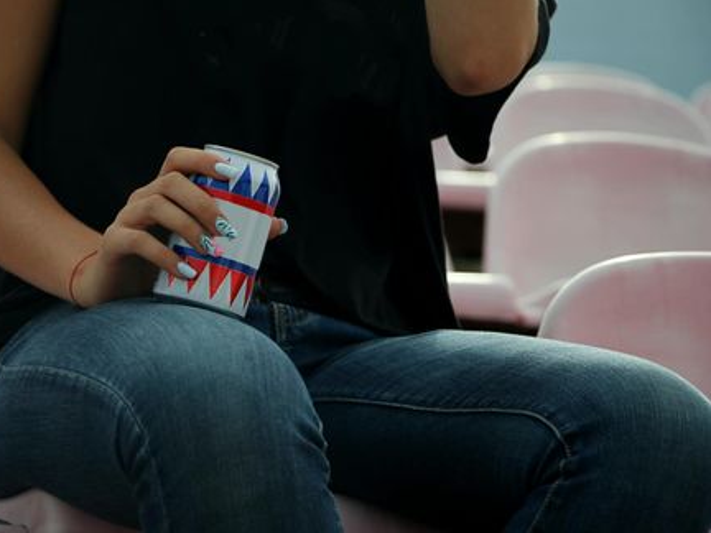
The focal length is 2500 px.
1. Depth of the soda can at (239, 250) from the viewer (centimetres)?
About 182.7 centimetres from the camera.
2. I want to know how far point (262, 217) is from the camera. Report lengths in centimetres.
183.4 centimetres.
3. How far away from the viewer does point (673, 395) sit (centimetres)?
Its depth is about 190.4 centimetres.
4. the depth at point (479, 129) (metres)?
Close to 2.129 metres.
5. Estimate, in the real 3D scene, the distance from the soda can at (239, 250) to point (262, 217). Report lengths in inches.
Just about 1.2 inches.
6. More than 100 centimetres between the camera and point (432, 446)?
Yes.
